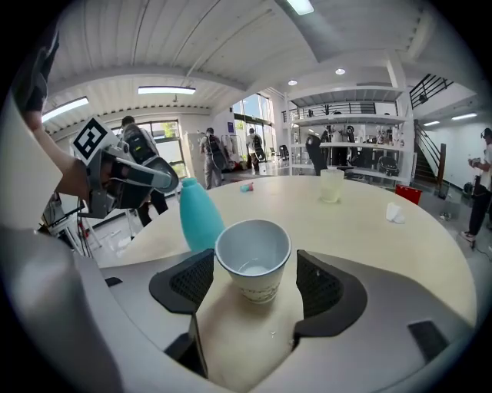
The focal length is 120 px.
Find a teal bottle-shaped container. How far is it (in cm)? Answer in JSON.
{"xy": [197, 215], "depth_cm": 17.5}
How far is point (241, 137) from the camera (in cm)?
520.5
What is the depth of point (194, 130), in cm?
360.6
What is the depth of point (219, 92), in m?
2.692
